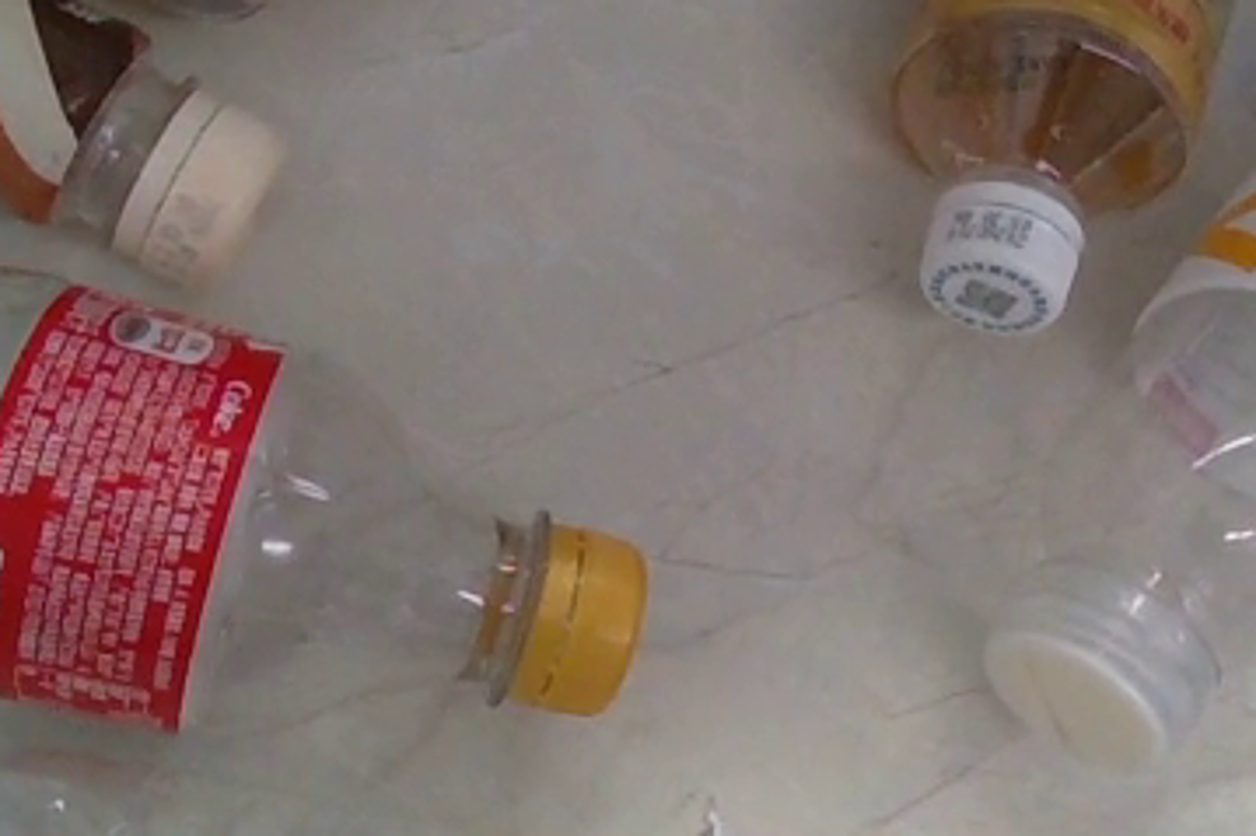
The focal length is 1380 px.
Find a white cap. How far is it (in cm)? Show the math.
Position in the image: (1002, 260)
Endpoints: (927, 237), (1073, 274)
Size in pixels = sqrt((1073 - 927)**2 + (274 - 237)**2) = 151 px
Actual size ~ 2.9 cm
Depth = focal length * actual size / size in pixels = 1380 * 2.9 / 151 = 26.5 cm
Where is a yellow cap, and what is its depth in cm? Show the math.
Position in the image: (582, 645)
Endpoints: (563, 710), (607, 537)
Size in pixels = sqrt((607 - 563)**2 + (710 - 537)**2) = 179 px
Actual size ~ 2.8 cm
Depth = focal length * actual size / size in pixels = 1380 * 2.8 / 179 = 21.6 cm
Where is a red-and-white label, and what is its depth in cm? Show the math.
Position in the image: (131, 411)
Endpoints: (47, 702), (157, 312)
Size in pixels = sqrt((157 - 47)**2 + (702 - 312)**2) = 405 px
Actual size ~ 5.6 cm
Depth = focal length * actual size / size in pixels = 1380 * 5.6 / 405 = 19.1 cm
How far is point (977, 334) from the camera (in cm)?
30.8
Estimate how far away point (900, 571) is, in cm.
28.3
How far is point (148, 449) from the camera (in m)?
0.179
